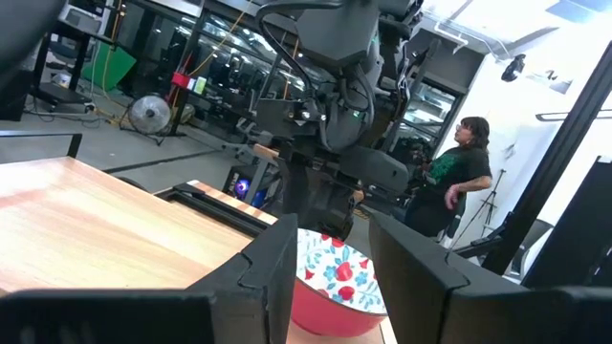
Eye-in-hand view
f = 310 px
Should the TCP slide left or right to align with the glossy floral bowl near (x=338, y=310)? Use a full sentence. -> Relative to the end effector, the glossy floral bowl near (x=338, y=310) falls on the right.
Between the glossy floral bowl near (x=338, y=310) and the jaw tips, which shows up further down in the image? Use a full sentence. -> The glossy floral bowl near (x=338, y=310) is further down in the image.
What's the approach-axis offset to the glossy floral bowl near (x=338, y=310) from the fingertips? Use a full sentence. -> The forward offset of the glossy floral bowl near (x=338, y=310) from the gripper's fingertips along the tool axis is 74 mm.
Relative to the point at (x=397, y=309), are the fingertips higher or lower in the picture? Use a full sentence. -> The fingertips are higher in the picture.
